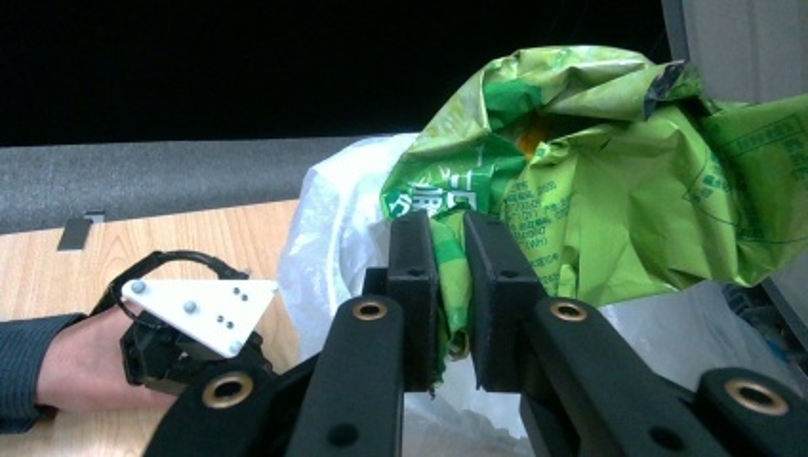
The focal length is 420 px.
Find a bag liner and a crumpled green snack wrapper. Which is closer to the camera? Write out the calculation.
Bag liner: at (334, 237), depth ≈ 17.3 cm
Crumpled green snack wrapper: at (589, 179), depth ≈ 11.4 cm
Depths: 11.4 < 17.3
Closer to the camera: crumpled green snack wrapper
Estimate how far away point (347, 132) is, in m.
1.431
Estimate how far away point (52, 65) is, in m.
1.018
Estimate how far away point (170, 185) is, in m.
1.227
